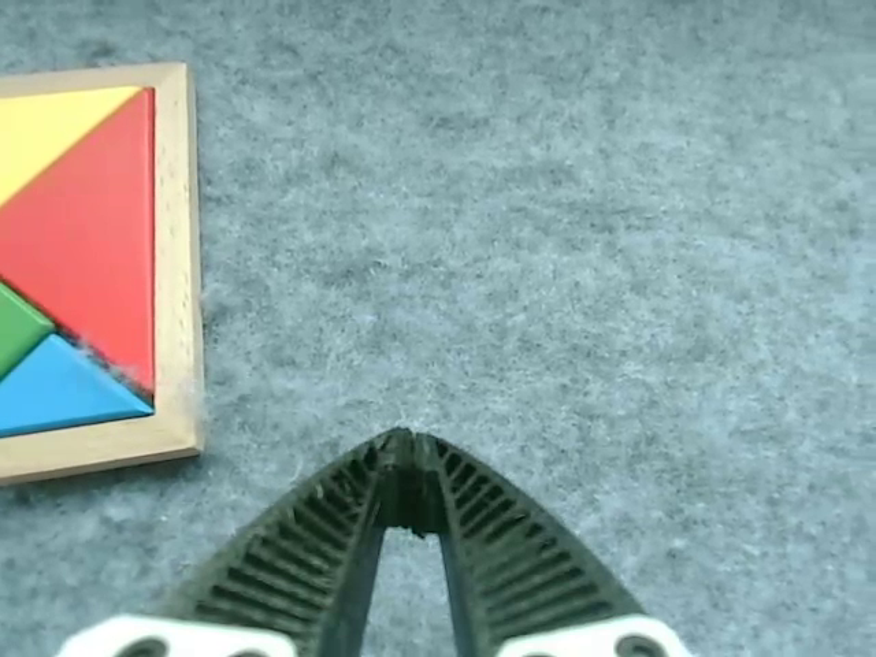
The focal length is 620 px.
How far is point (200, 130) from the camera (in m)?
0.192
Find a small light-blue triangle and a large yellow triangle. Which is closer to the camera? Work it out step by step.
Small light-blue triangle: at (56, 389), depth ≈ 14.9 cm
Large yellow triangle: at (41, 126), depth ≈ 17.6 cm
Compare the depths: 14.9 < 17.6
Closer: small light-blue triangle
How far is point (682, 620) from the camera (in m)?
0.147
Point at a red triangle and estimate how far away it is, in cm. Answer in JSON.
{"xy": [77, 232], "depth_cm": 16.5}
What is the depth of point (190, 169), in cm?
17.9
